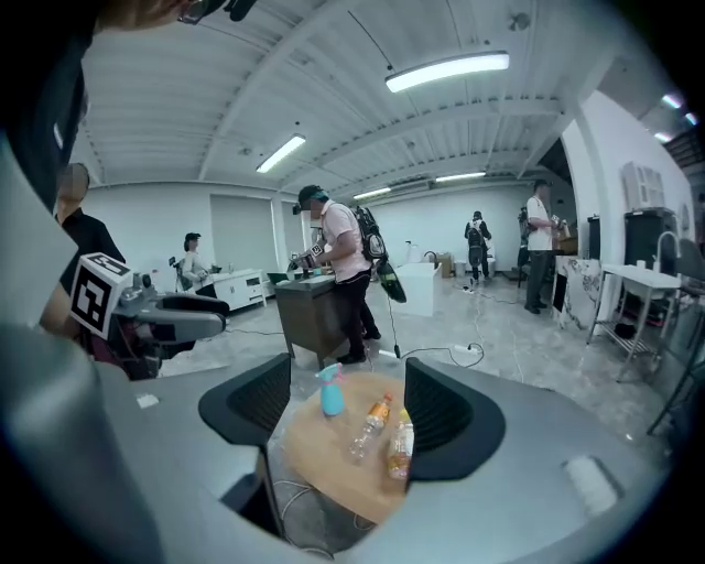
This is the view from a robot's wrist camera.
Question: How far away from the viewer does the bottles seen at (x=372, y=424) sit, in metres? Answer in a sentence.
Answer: Seen from the camera, the bottles seen at (x=372, y=424) lie at a depth of 0.41 meters.

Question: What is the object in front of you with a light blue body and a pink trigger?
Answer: A spray bottle

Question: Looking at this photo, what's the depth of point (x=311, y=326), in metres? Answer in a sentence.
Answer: From where the picture was taken, point (x=311, y=326) is about 1.25 meters away.

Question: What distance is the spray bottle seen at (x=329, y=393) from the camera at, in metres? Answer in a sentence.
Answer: The distance from the camera to the spray bottle seen at (x=329, y=393) comes out to 0.49 meters.

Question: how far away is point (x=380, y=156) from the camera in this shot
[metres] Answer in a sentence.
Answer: In this image, the depth of point (x=380, y=156) is roughly 3.01 meters.

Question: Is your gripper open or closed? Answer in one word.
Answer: Open

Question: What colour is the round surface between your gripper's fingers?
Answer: The round surface is light brown.

